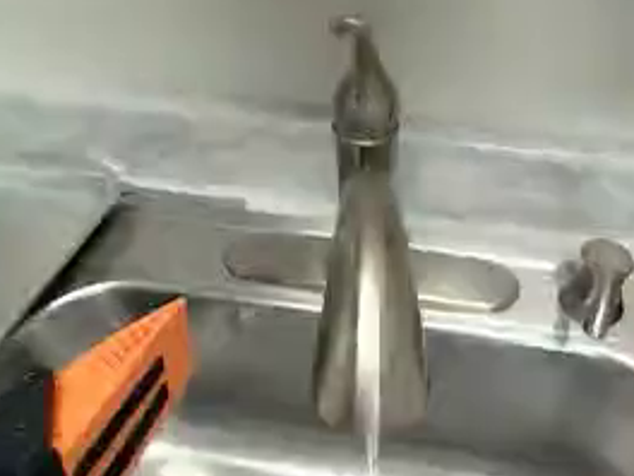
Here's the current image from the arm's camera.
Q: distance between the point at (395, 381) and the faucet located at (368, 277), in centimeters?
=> Close to 4.4 centimeters.
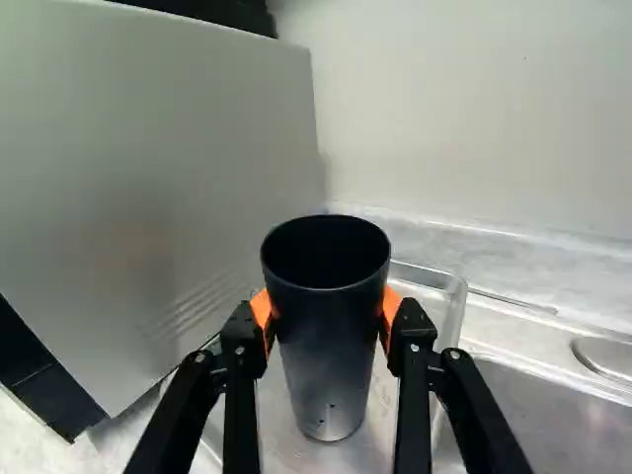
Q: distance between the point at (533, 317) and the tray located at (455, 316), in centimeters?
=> Close to 10.5 centimeters.
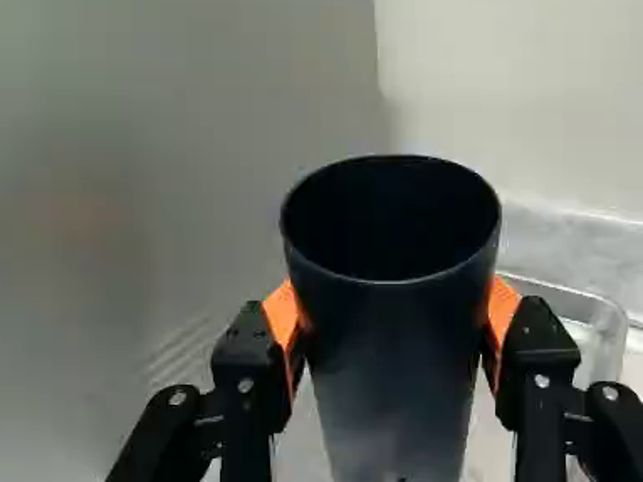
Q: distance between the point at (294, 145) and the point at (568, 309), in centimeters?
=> Close to 27.9 centimeters.
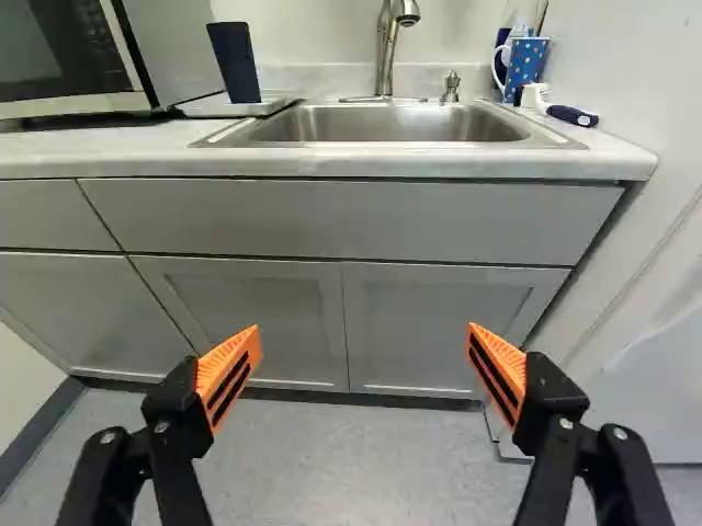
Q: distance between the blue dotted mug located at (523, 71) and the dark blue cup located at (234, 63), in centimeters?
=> Close to 66.1 centimeters.
